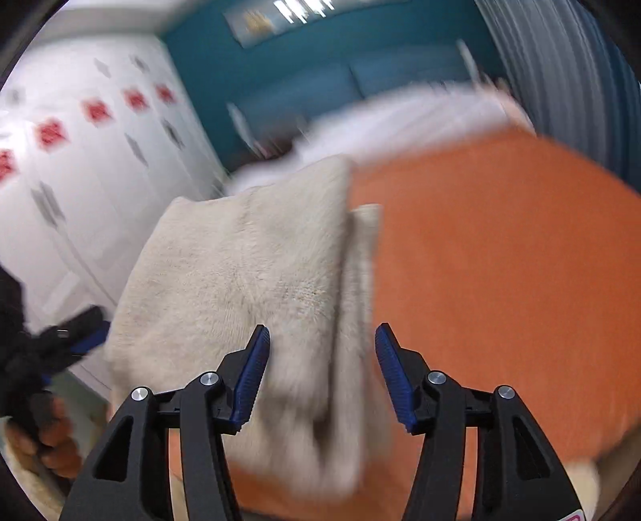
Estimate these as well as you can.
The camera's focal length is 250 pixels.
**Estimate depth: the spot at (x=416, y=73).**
121.5 centimetres

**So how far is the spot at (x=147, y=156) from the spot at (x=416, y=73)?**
189.0 centimetres

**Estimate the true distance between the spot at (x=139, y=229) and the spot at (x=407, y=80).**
195.8 centimetres

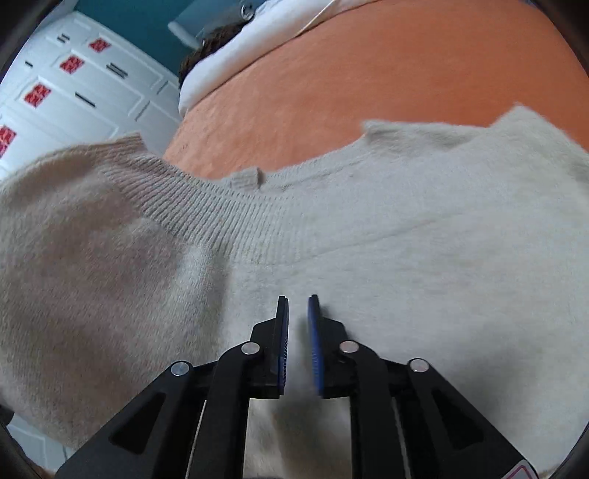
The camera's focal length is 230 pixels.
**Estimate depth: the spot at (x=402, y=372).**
6.6 centimetres

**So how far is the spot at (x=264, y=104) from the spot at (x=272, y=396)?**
44.2 centimetres

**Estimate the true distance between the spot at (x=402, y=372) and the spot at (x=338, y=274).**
8.4 centimetres

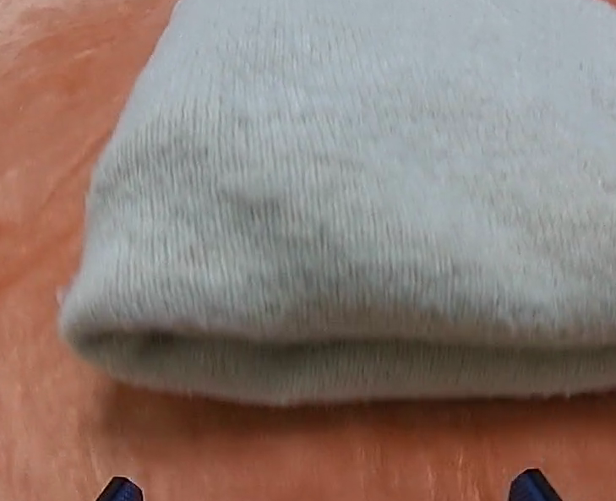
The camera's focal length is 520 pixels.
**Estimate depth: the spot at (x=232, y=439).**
14.4 centimetres

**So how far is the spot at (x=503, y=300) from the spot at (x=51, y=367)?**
14.6 centimetres

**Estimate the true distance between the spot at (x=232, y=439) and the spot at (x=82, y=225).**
11.8 centimetres

